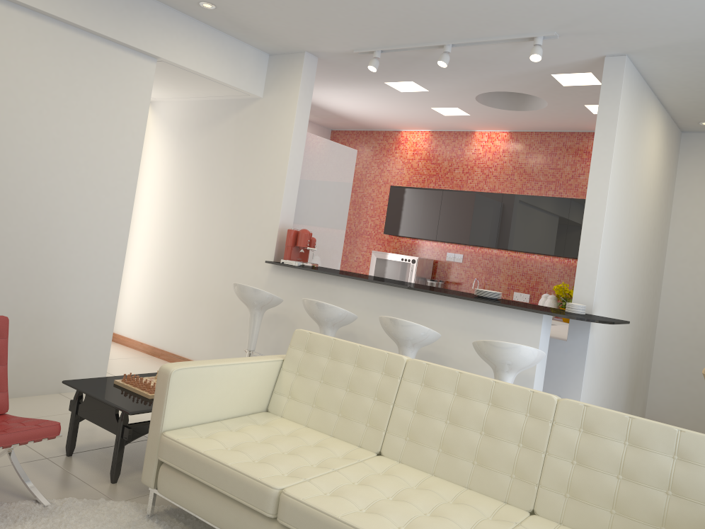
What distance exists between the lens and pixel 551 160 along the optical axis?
7.47m

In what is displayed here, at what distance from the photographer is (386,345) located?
5.00 m

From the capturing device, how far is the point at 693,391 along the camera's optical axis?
6476 millimetres

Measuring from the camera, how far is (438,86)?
6.29 m

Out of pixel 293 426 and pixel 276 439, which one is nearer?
pixel 276 439

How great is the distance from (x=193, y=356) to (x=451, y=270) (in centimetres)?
352

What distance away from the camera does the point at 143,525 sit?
302 cm

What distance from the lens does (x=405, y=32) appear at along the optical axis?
4865 millimetres

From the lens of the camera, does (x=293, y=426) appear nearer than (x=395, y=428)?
No

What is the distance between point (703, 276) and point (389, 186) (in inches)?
160

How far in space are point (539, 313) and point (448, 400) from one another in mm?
1407

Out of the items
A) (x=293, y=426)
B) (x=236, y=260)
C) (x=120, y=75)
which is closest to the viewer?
(x=293, y=426)

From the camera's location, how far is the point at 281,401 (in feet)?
11.8

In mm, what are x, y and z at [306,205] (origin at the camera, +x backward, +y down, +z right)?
(-6314, -603, -462)

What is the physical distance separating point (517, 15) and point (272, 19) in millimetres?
1981

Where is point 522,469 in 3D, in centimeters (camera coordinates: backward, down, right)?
(-278, 89, 74)

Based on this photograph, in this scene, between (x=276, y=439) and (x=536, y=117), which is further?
(x=536, y=117)

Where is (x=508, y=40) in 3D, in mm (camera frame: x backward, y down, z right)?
(-4700, -1717, 1196)

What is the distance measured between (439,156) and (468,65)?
292 cm

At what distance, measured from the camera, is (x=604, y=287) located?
4876 mm

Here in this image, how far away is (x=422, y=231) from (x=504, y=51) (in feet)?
11.0

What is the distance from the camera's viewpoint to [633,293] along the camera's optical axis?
224 inches

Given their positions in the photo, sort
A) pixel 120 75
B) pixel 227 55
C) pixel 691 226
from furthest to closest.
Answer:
pixel 691 226 → pixel 227 55 → pixel 120 75
